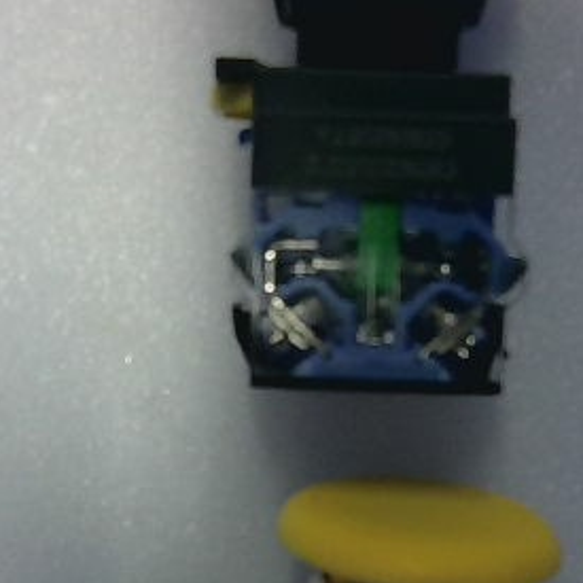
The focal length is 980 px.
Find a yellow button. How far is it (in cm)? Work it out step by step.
Pixel: (399, 537)
Endpoints: (280, 527), (559, 547)
Span in the image = √((559 − 280)² + (547 − 527)²) = 280 px
True span ≈ 3.8 cm
Depth = focal length × true span ÷ span in the image = 980 × 3.8 ÷ 280 = 13.3 cm
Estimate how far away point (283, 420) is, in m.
0.15
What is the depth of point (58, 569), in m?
0.16
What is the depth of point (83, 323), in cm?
15.2
